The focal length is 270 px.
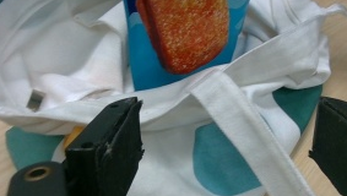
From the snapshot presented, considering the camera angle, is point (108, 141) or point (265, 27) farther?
point (265, 27)

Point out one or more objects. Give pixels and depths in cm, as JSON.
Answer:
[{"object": "strap", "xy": [253, 131], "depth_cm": 15.1}]

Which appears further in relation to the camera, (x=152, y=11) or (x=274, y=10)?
(x=274, y=10)

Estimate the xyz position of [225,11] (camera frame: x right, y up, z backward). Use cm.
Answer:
(4.2, 7.1, -21.3)

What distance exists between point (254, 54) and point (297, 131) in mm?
75

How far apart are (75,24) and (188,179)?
0.554 ft

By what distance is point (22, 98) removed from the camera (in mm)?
200

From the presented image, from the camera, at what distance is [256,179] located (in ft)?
0.577

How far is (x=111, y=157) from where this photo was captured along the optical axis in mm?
75

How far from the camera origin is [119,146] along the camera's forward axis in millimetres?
80

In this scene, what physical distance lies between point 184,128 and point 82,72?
0.096 m

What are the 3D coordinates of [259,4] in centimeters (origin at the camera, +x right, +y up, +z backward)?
(9.9, 10.9, -29.7)

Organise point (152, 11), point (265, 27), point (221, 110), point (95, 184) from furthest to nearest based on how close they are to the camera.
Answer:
point (265, 27) > point (152, 11) > point (221, 110) > point (95, 184)

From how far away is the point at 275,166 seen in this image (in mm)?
143

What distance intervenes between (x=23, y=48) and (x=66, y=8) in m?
0.047

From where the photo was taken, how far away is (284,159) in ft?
0.455

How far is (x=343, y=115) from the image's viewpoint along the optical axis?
3.03 inches

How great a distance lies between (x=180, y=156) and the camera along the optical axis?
200mm
